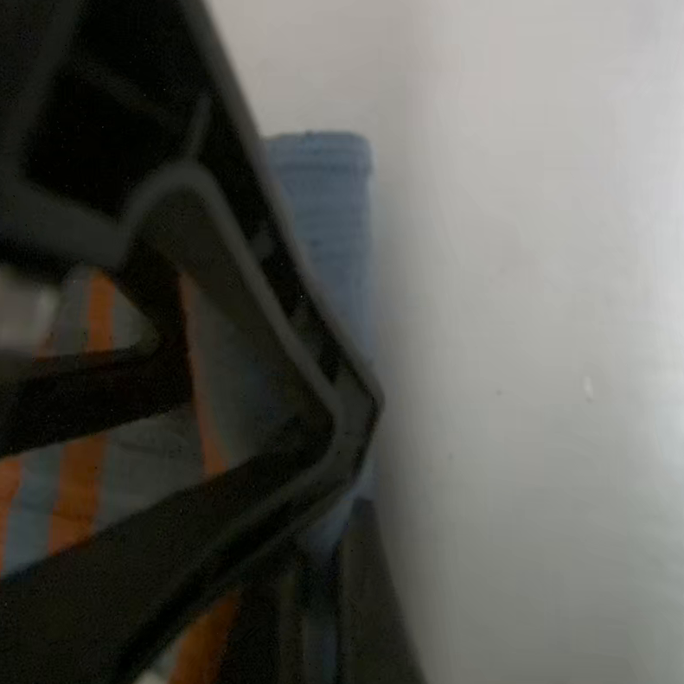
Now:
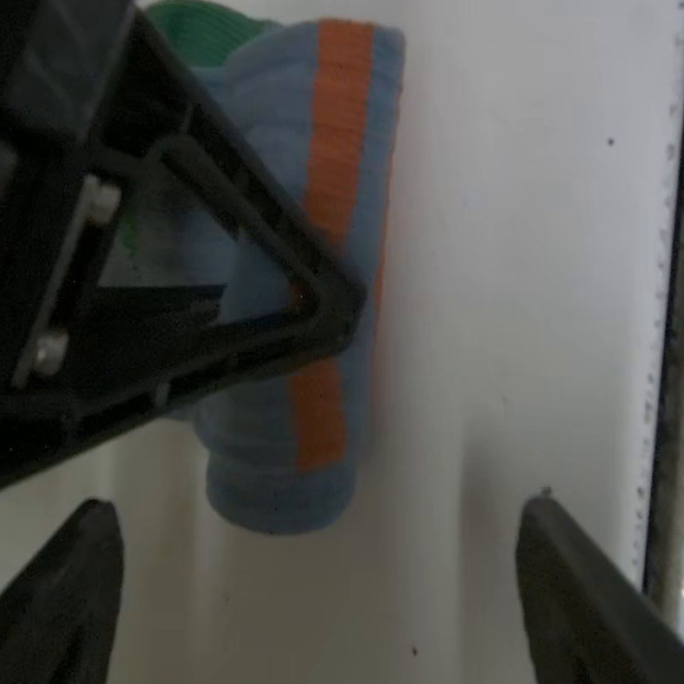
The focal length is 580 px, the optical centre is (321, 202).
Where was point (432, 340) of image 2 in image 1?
[453, 586]
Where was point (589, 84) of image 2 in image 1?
[668, 237]
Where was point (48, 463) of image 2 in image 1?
moved
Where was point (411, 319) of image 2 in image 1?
[421, 552]
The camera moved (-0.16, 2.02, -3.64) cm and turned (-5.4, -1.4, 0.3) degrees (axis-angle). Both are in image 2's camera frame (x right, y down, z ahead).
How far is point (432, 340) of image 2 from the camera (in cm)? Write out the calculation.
Match in image 1: (453, 586)
Lens distortion: small, but non-square pixels can throw off triangulation
Estimated depth ≈ 13.9 cm
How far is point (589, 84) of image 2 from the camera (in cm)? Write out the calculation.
Match in image 1: (668, 237)
Lens distortion: small, but non-square pixels can throw off triangulation
Estimated depth ≈ 12.6 cm
